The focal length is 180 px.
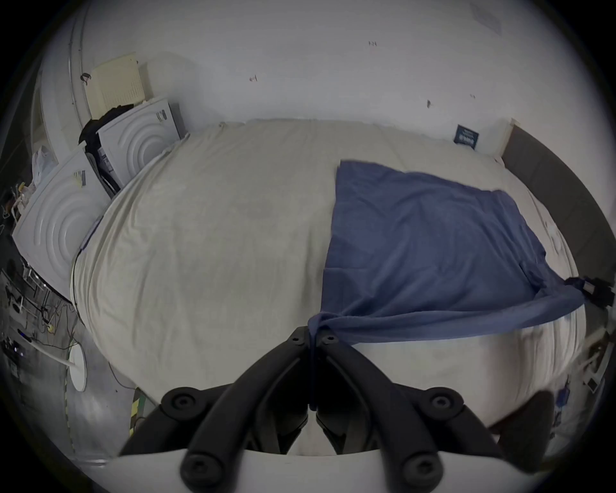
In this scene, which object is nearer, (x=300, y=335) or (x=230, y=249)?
(x=300, y=335)

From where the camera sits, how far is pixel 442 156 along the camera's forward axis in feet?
1.667

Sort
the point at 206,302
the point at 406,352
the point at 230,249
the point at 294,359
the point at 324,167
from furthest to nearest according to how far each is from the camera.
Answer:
1. the point at 324,167
2. the point at 230,249
3. the point at 206,302
4. the point at 406,352
5. the point at 294,359

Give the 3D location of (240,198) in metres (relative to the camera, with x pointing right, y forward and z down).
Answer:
(-0.141, 0.356, -0.102)

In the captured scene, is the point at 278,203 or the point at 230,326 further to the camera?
the point at 278,203

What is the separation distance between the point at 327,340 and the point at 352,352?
0.015 metres

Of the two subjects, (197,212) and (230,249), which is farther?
(197,212)

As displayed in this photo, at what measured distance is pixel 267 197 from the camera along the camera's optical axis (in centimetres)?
35.1

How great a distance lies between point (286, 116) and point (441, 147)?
2.726ft

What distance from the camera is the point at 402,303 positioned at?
0.202 meters

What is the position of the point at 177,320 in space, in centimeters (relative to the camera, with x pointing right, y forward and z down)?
(-19.1, 20.8, 10.6)

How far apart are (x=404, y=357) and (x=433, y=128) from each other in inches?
45.61

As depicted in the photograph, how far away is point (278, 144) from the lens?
532 mm

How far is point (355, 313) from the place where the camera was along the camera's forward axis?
0.653 feet

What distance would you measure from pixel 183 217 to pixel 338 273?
33.6 cm

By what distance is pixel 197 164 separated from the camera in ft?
1.614

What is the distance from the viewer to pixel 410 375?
164mm

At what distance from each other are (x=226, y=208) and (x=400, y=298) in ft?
1.116

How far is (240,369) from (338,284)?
16.4 cm

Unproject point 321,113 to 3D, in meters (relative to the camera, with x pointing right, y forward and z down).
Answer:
(0.075, 0.837, -0.744)

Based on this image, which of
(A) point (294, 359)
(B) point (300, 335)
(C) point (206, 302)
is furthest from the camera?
(C) point (206, 302)

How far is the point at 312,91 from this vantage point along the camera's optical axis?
0.746 meters

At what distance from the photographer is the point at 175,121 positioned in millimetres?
907
